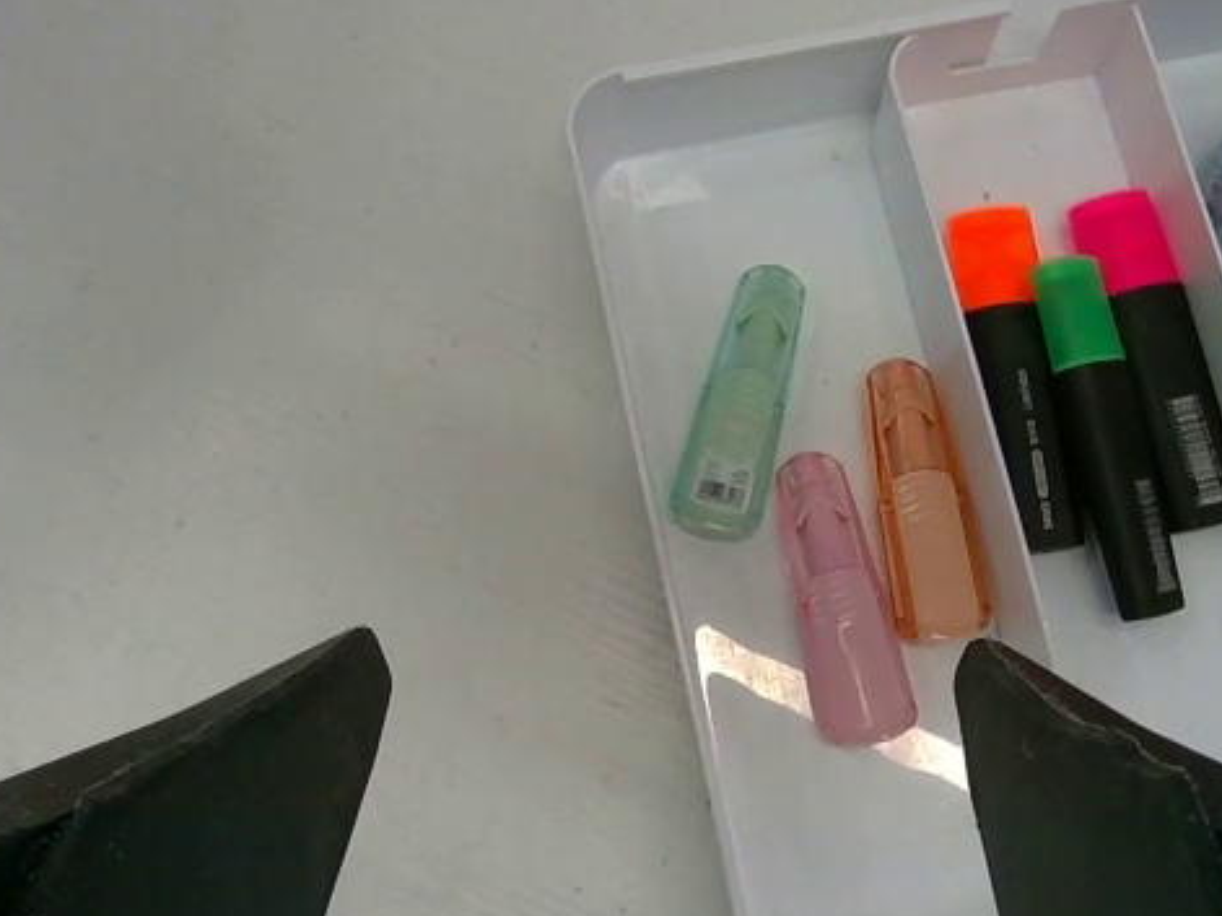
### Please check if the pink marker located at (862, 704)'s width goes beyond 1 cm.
yep

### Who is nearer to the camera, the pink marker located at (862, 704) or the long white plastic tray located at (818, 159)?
The closer one is the pink marker.

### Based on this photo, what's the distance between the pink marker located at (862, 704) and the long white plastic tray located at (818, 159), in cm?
Just about 17.6 cm.

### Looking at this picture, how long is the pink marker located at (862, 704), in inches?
3.4 in or so.

